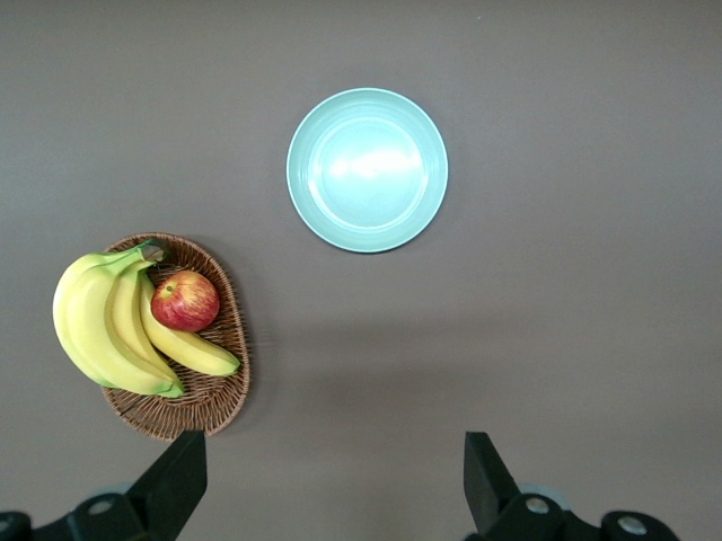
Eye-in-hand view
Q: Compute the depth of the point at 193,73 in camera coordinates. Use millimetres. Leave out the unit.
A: 552
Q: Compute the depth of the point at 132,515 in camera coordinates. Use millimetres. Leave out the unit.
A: 101
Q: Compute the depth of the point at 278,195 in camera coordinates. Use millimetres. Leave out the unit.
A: 565
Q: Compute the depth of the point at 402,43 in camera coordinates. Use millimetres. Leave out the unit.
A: 538
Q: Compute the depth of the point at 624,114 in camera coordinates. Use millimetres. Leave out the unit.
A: 534
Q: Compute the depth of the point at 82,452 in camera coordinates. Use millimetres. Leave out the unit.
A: 618
